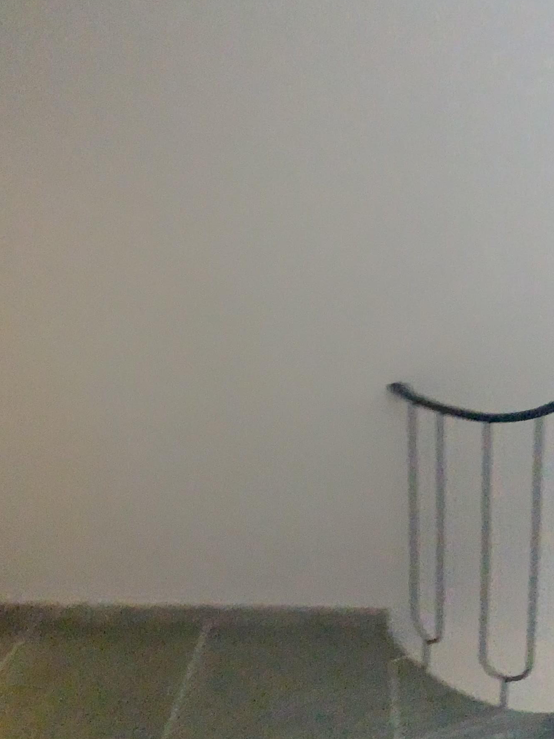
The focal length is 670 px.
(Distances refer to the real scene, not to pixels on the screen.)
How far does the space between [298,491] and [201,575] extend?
520 millimetres

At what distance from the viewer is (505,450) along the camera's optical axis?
2284 millimetres

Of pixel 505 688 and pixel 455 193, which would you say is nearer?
pixel 455 193

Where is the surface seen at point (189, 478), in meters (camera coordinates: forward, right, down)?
(2.46, -0.32, 0.40)

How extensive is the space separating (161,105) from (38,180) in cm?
50

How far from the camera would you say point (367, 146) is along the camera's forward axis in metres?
2.13

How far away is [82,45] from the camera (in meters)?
2.18

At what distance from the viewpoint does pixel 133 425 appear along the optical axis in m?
2.44

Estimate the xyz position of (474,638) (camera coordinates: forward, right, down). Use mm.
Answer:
(2456, 725, 988)

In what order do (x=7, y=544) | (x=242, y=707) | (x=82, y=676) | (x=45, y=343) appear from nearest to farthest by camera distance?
(x=242, y=707) < (x=82, y=676) < (x=45, y=343) < (x=7, y=544)

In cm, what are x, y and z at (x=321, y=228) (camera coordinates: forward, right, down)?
(221, 15, -47)

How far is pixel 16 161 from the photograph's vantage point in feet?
7.50

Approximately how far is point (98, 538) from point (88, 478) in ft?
0.80

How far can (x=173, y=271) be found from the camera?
2302 millimetres

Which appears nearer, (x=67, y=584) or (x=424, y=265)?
(x=424, y=265)

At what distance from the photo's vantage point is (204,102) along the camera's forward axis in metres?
2.17

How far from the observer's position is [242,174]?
2.20 metres

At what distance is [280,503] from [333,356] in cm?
58

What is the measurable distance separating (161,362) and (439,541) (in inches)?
46.6

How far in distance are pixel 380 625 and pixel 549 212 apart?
5.12 ft

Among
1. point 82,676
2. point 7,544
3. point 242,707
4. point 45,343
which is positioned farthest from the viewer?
point 7,544

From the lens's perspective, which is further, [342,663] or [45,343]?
[45,343]

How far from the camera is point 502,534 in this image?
92.7 inches
